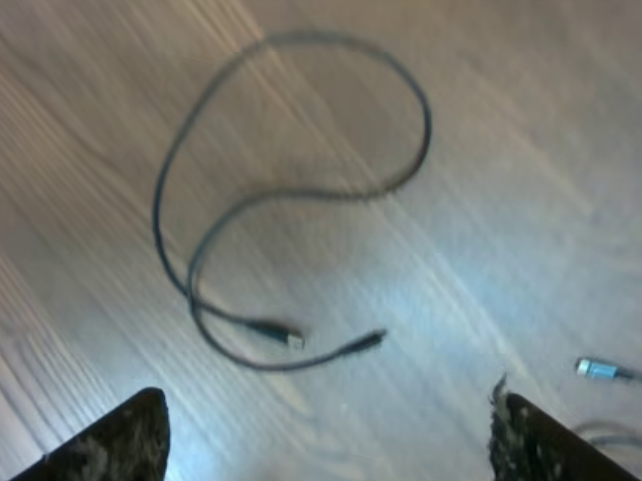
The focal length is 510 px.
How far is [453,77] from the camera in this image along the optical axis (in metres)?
0.41

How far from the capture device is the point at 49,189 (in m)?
0.43

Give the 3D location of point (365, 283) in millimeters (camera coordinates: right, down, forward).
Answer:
(37, 35, 419)

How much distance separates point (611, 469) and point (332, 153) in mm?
369

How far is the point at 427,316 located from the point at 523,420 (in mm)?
343

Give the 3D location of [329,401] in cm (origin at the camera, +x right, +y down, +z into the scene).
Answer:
(0.7, 13.3, 42.2)

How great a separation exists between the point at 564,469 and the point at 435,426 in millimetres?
379

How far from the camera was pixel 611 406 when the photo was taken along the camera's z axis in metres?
0.41

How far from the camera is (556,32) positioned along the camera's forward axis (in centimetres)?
41.0

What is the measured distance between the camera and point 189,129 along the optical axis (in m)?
0.42

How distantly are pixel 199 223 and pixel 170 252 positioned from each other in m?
0.03

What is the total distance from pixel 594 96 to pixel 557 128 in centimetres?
4.0

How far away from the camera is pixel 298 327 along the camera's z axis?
16.61 inches

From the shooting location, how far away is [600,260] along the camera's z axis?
1.353 ft

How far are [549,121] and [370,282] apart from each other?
0.20m

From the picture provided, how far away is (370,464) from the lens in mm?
422

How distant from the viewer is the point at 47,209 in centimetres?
42.7

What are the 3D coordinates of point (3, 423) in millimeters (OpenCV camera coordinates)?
(-264, 153, 431)
